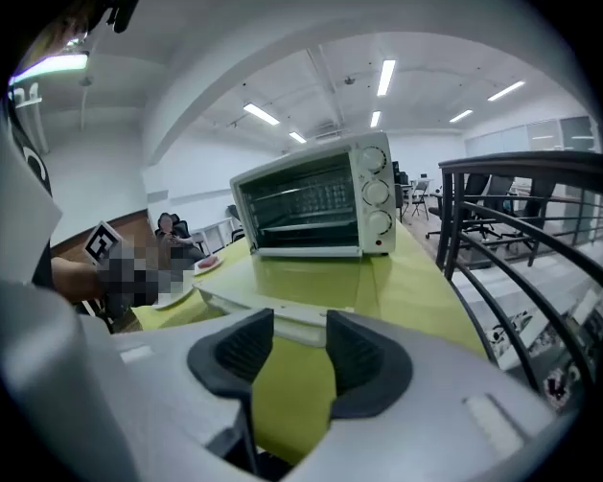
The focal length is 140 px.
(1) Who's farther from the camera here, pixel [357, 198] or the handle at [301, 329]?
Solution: It's pixel [357, 198].
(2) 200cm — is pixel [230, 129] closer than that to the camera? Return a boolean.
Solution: false
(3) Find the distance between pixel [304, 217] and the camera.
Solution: About 60.0cm.
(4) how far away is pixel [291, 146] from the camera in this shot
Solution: Roughly 555.0cm.
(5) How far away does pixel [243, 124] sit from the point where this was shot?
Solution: Its depth is about 319.5cm.
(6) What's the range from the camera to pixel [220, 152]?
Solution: I'd say 308.7cm.
